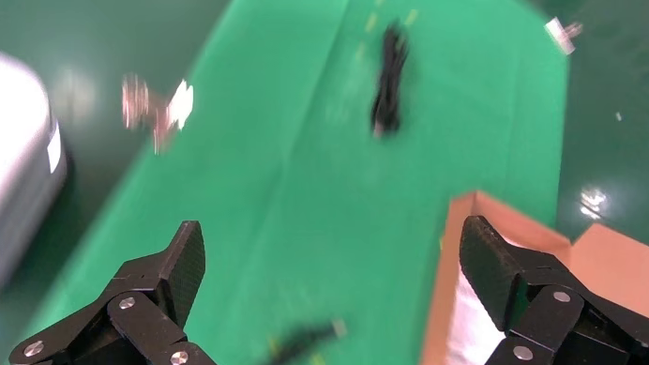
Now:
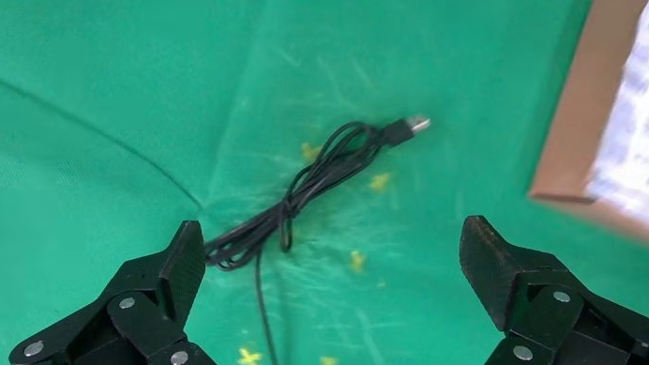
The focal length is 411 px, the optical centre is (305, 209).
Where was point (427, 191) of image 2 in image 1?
out of view
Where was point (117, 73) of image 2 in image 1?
hidden
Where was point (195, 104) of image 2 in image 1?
[206, 312]
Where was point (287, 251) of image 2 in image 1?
out of view
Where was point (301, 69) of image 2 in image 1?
[271, 290]
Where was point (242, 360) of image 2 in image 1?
out of view
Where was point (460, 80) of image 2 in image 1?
[370, 292]
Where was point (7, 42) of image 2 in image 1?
[104, 279]
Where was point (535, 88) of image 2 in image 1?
[418, 296]
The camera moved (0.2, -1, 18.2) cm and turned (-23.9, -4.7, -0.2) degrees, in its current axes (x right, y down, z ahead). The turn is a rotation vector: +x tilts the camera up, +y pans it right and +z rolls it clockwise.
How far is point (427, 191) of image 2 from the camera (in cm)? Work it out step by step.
In image 1: out of view, so can't triangulate
Depth by eye ~ 30.9 cm
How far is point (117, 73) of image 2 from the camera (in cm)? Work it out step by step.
In image 1: hidden, so can't triangulate
Depth by eye ~ 24.3 cm
